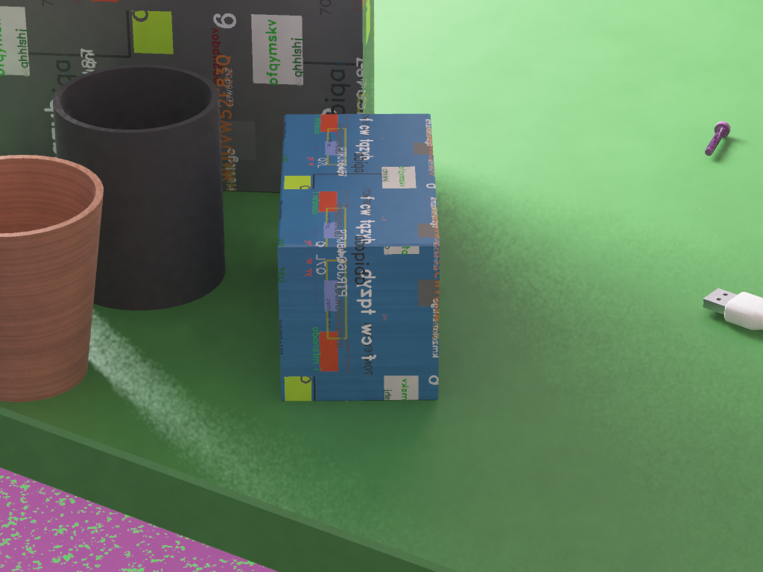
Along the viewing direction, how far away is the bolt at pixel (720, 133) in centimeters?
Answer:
122.0 cm
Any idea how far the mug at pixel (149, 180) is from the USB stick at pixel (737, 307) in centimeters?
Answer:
25.3 cm
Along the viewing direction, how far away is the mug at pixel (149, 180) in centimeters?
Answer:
104.8 cm
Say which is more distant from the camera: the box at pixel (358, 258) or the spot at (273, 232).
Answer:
the spot at (273, 232)
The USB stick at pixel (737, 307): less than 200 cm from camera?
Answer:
yes
